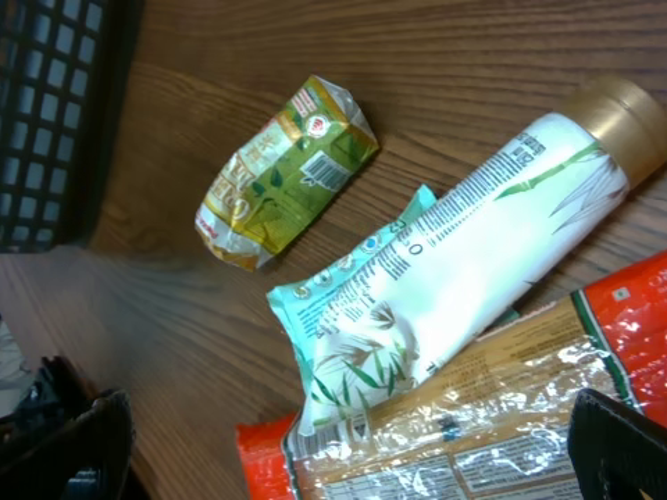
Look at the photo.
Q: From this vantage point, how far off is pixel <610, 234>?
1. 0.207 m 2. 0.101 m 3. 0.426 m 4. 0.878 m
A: 1.
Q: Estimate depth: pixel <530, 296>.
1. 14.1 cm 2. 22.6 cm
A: 2.
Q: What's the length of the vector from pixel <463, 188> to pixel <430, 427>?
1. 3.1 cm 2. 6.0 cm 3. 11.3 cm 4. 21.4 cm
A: 3.
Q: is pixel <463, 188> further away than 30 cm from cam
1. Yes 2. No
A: 2.
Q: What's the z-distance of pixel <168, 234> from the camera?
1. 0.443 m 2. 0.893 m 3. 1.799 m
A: 1.
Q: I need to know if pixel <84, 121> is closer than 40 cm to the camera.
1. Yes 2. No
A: 2.
